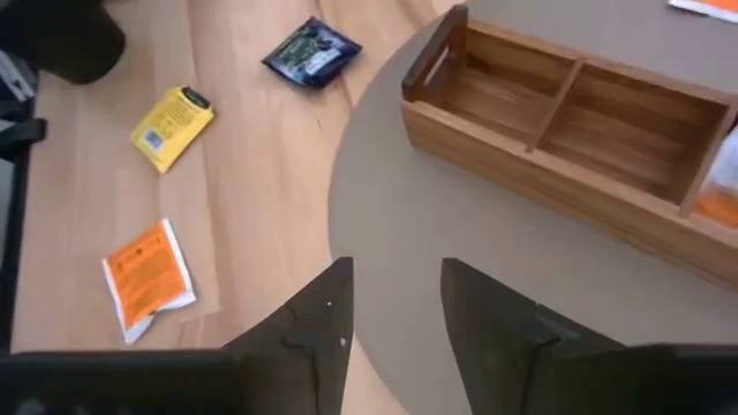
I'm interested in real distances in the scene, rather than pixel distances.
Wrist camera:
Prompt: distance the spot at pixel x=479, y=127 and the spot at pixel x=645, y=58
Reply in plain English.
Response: Straight-line distance, the spot at pixel x=479, y=127 to the spot at pixel x=645, y=58: 5.7 inches.

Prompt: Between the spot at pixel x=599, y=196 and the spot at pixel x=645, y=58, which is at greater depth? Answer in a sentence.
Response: Of the spot at pixel x=599, y=196 and the spot at pixel x=645, y=58, the camera is farther from the spot at pixel x=645, y=58.

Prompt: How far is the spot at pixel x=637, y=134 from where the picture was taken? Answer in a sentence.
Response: In this image, the depth of the spot at pixel x=637, y=134 is roughly 9.2 inches.

